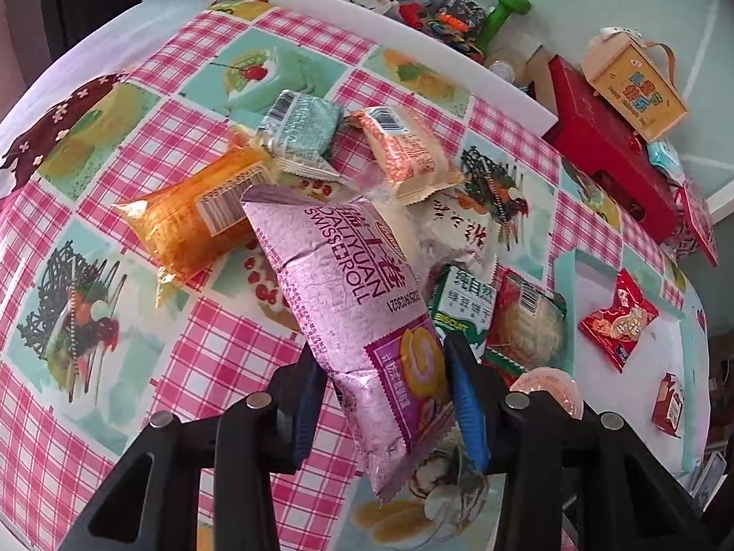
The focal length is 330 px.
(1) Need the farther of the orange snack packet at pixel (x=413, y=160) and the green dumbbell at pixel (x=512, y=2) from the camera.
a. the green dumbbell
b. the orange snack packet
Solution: a
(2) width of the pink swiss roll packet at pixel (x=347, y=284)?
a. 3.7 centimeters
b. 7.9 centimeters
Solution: a
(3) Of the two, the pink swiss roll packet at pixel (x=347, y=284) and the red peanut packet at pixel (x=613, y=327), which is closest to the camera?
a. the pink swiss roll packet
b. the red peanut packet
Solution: a
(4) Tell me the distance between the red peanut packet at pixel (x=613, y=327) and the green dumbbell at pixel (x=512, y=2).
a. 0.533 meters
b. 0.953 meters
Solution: a
